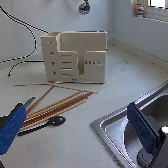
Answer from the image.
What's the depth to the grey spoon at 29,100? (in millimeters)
368 mm.
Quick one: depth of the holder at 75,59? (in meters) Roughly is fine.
0.40 m.
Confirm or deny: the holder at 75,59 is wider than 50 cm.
No.
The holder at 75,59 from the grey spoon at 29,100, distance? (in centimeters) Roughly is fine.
20 cm.
